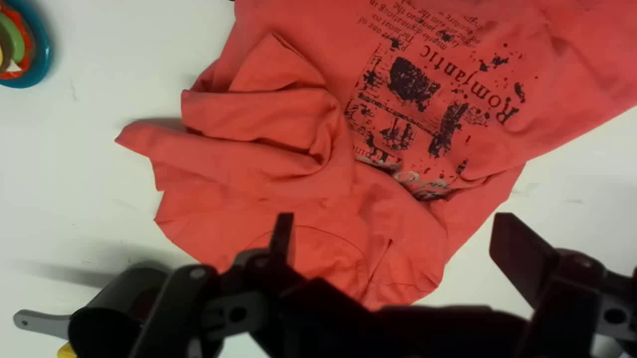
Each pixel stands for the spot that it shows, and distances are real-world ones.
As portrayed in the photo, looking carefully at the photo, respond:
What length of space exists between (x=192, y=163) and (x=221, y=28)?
0.440 feet

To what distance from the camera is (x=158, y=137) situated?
1.180 feet

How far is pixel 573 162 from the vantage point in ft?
1.251

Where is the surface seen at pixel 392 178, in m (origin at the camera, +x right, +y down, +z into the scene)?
(0.072, -0.002, 0.362)

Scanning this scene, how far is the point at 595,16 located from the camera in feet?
1.046

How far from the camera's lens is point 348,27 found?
326 millimetres

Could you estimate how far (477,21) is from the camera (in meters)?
0.307

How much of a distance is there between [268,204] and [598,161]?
1.155ft

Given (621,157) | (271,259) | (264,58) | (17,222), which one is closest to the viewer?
(271,259)

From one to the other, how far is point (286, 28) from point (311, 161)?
0.121 m

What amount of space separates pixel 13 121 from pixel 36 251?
17.4cm

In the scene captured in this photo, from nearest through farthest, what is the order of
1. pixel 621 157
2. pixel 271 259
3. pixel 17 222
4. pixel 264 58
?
pixel 271 259, pixel 264 58, pixel 621 157, pixel 17 222

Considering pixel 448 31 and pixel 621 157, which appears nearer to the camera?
pixel 448 31

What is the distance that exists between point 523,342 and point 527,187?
1.214ft

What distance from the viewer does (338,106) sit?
32.8 cm

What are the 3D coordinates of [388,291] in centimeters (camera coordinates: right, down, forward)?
(8.4, 13.6, 44.8)

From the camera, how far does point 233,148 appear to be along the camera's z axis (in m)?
0.351

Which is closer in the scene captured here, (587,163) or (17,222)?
(587,163)

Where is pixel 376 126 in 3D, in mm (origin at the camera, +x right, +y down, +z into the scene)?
(55, -54, 358)

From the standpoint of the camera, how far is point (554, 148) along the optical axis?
346mm

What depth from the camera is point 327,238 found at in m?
0.427

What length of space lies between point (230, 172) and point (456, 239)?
261 mm
